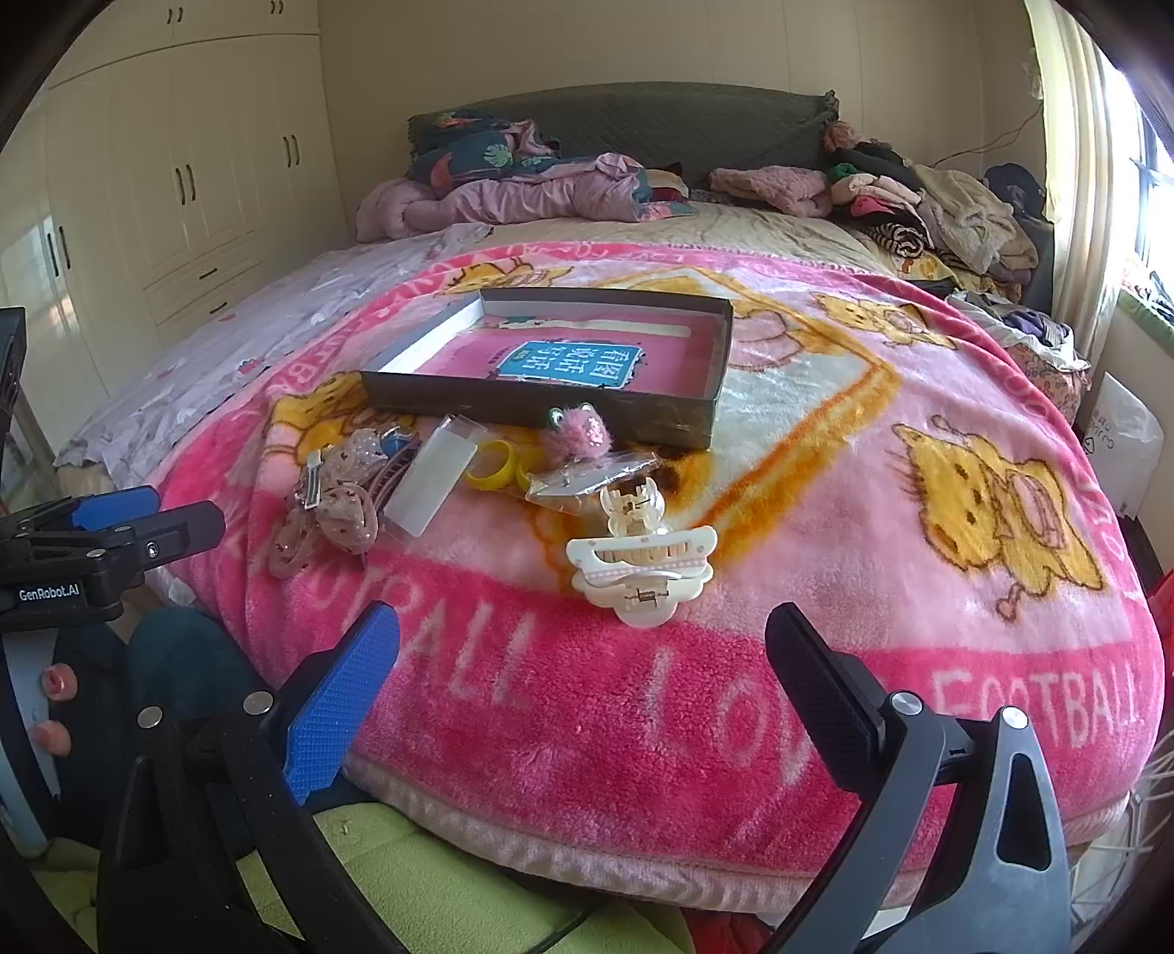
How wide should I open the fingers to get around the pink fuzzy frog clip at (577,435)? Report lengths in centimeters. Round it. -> 4
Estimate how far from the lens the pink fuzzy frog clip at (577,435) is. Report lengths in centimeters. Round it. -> 26
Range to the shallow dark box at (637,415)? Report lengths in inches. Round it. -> 12
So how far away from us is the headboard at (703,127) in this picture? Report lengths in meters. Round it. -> 1.51
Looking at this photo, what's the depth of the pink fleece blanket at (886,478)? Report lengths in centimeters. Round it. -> 26
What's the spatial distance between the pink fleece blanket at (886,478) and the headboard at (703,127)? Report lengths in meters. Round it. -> 2.06
